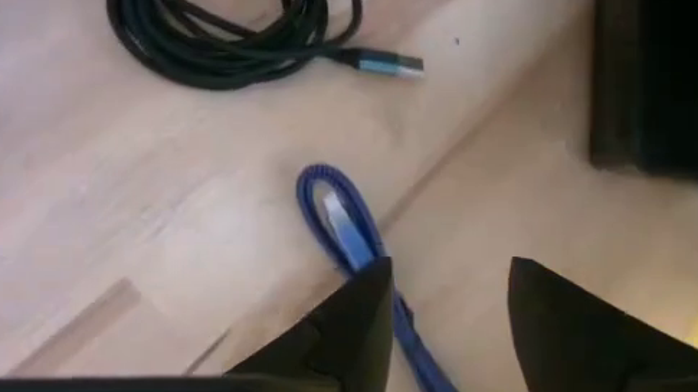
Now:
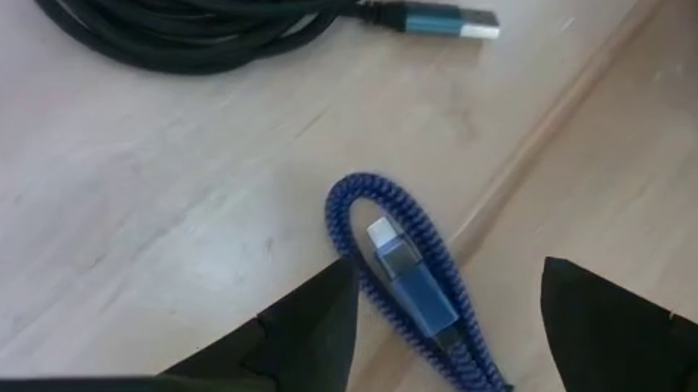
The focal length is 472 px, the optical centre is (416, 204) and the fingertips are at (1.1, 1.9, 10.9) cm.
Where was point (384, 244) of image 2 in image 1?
[333, 211]
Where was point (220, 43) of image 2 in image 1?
[234, 73]
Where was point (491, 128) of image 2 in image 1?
[414, 139]
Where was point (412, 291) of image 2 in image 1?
[350, 246]
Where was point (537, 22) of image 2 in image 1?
[457, 67]
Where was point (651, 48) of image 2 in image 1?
[536, 91]
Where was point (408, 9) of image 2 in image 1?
[362, 54]
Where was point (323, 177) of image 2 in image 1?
[295, 164]
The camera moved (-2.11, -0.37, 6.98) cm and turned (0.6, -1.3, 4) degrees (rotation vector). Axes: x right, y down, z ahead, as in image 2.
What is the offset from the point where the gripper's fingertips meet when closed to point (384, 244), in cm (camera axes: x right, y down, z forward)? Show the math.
Same point in image 1: (333, 211)
Lens distortion: small
Without the rotation = (333, 211) rotated by (-0.6, 1.3, -4) degrees = (345, 221)
Shift in x = 345 − 384 = -39 px
Pixels from centre = 345 − 416 = -71 px
Depth = (focal length × move right − pixels from centre × move ahead) ÷ shift = (472 × (-2.11) − (-71) × 6.98) ÷ (-39) = (-995.92 − (-495.58)) ÷ (-39) = -500.34 ÷ (-39) = 12.8 cm
Right of the camera = (x − centre x) × depth ÷ focal length = (384 − 416) × 12.8 ÷ 472 = -0.9 cm
Down from the camera = (y − centre y) × depth ÷ focal length = (244 − 204) × 12.8 ÷ 472 = 1.1 cm
From the fingertips = (right, down, depth) − fingertips = (-0.9, 1.1, 12.8) − (1.1, 1.9, 10.9) = (-2.0, -0.8, 1.9) cm
Would closing now pinch that exact spot? no
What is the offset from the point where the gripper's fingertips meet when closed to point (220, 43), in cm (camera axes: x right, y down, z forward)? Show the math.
Same point in image 1: (234, 73)
Lens distortion: small
Without the rotation = (234, 73) rotated by (-0.6, 1.3, -4) degrees = (238, 92)
Shift in y = 92 − 43 = 49 px
Pixels from centre = 92 − 204 = -112 px
Depth = (focal length × move down − pixels from centre × move ahead) ÷ shift = (472 × (-0.37) − (-112) × 6.98) ÷ 49 = (-174.64 − (-781.76)) ÷ 49 = 607.12 ÷ 49 = 12.4 cm
Right of the camera = (x − centre x) × depth ÷ focal length = (220 − 416) × 12.4 ÷ 472 = -5.1 cm
Down from the camera = (y − centre y) × depth ÷ focal length = (43 − 204) × 12.4 ÷ 472 = -4.2 cm
From the fingertips = (right, down, depth) − fingertips = (-5.1, -4.2, 12.4) − (1.1, 1.9, 10.9) = (-6.2, -6.1, 1.5) cm
Would closing now pinch that exact spot? no
